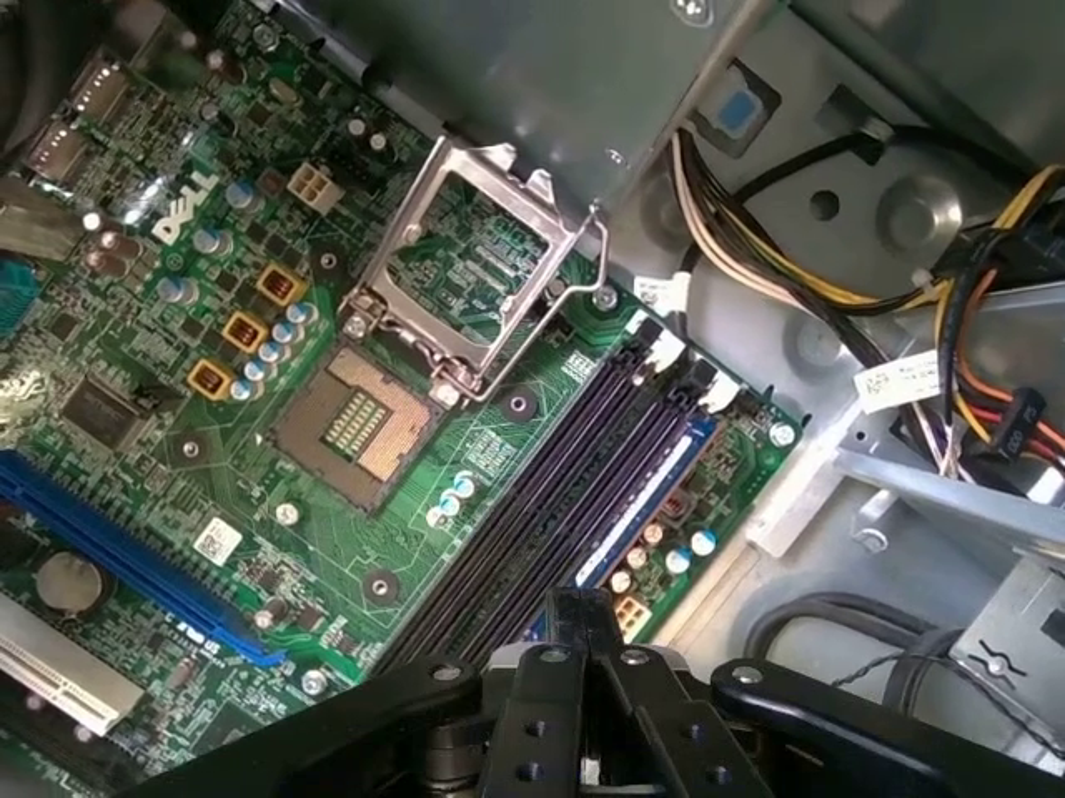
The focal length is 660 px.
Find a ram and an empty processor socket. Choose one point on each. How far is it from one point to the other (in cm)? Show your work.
Ram: pixel (641, 501), depth ≈ 18.8 cm
Empty processor socket: pixel (358, 418), depth ≈ 21.1 cm
Gap across the image ≈ 9.0 cm
Depth gap = 21.1 - 18.8 = 2.3 cm
Distance = √(gap across the image² + depth gap²) = √(9.0² + 2.3²) = 9.3 cm
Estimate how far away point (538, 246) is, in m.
0.21
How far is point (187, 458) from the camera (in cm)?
21.1
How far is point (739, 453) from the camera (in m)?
0.21
